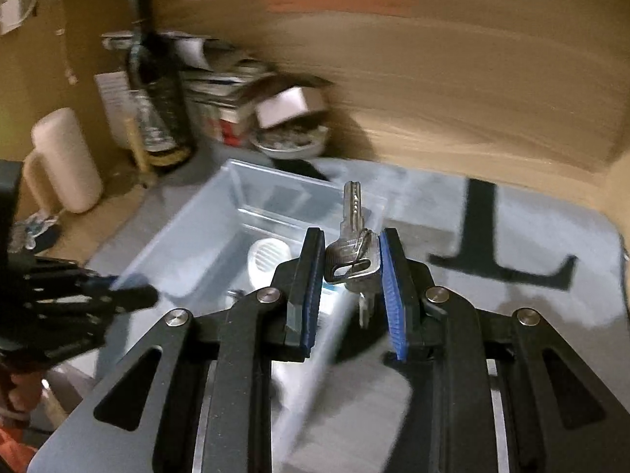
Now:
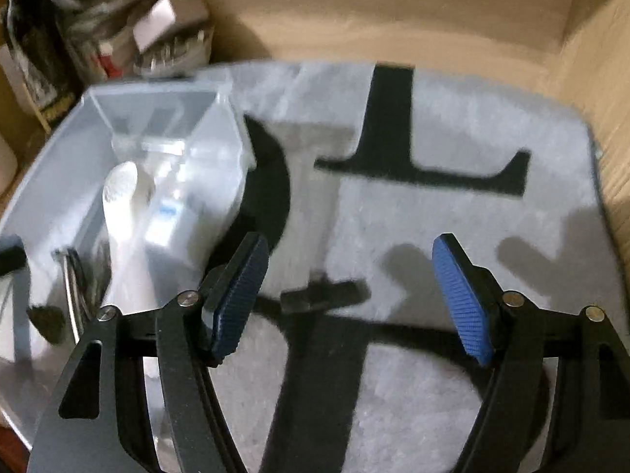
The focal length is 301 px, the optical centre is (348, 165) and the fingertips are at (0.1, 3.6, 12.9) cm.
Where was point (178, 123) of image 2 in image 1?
[305, 205]
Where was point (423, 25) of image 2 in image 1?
[506, 146]
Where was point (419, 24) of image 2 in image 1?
[501, 145]
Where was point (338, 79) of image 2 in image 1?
[440, 188]
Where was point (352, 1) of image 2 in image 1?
[453, 120]
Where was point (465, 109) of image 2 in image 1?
[533, 220]
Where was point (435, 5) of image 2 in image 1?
[516, 130]
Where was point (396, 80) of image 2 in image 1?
[484, 193]
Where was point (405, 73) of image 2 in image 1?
[490, 187]
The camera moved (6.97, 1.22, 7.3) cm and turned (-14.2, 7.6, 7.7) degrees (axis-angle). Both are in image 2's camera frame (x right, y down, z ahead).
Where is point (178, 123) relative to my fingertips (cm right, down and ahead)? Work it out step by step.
In image 1: (305, 205)
Lens distortion: too large to triangulate
Estimated depth: about 20.1 cm
Right of the camera: about -13.0 cm
Down from the camera: about -3.1 cm
Offset = (right, down, depth) - fingertips = (-13.0, -3.1, 20.1) - (0.1, 3.6, 12.9) = (-13.1, -6.7, 7.2) cm
Between the fingers? no
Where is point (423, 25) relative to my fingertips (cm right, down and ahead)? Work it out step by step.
In image 1: (506, 146)
Lens distortion: too large to triangulate
Estimated depth: about 29.7 cm
Right of the camera: about 8.2 cm
Down from the camera: about -15.3 cm
Offset = (right, down, depth) - fingertips = (8.2, -15.3, 29.7) - (0.1, 3.6, 12.9) = (8.1, -18.9, 16.8) cm
Between the fingers? no
